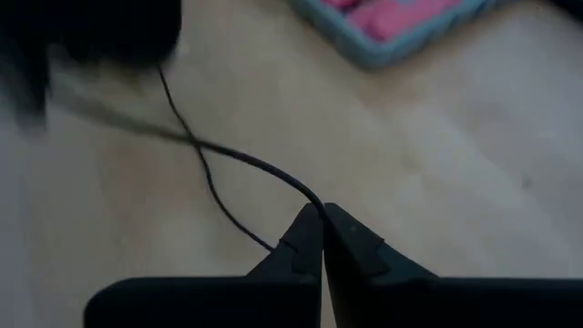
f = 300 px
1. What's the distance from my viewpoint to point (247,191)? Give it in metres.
It's 0.171m away.
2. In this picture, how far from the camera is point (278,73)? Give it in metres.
Close to 0.215m.
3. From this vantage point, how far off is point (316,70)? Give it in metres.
Roughly 0.217m from the viewpoint.
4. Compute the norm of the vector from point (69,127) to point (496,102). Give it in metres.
Best guess: 0.288m.
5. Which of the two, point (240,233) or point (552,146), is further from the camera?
Probably point (552,146).
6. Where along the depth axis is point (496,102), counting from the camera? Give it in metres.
0.204m from the camera.
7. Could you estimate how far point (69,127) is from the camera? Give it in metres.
0.192m or so.
